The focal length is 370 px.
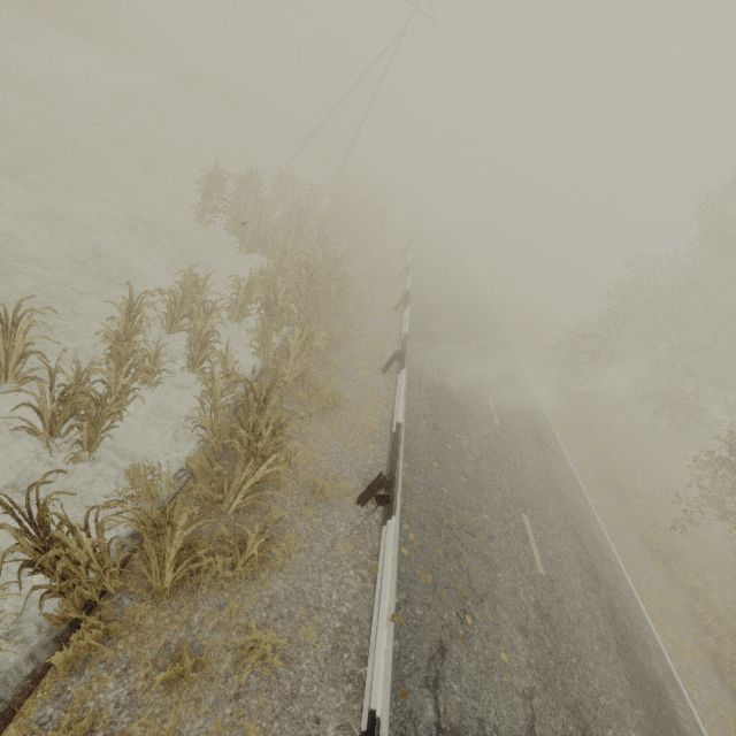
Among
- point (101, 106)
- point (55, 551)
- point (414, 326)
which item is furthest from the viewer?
point (101, 106)

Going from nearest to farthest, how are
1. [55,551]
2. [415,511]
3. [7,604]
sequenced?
[55,551] < [7,604] < [415,511]

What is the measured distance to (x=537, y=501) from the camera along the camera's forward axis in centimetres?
1002

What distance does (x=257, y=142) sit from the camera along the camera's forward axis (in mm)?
29312

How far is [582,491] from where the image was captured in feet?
40.1

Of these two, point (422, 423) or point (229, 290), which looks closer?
point (422, 423)

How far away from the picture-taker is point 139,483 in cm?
517

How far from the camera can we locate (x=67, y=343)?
23.2ft

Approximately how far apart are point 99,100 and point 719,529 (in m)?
34.9

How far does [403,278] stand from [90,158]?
14.1 meters

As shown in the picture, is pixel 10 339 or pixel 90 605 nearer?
pixel 90 605

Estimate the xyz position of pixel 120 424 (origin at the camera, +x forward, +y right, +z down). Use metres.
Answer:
(6.41, -4.32, 0.99)

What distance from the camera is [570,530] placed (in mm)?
9875

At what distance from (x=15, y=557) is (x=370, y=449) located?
19.4ft

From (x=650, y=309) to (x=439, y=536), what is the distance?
68.8 feet

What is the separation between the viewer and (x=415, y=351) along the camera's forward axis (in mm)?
13531

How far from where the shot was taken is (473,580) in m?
6.85

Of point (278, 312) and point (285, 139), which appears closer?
point (278, 312)

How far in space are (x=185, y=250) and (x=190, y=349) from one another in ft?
17.3

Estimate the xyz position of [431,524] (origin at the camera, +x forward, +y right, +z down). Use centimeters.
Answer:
(740, 128, 316)

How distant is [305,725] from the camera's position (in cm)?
427

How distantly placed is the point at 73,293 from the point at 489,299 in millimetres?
27015

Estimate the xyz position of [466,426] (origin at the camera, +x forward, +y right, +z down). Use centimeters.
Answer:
(1112, 297, 175)
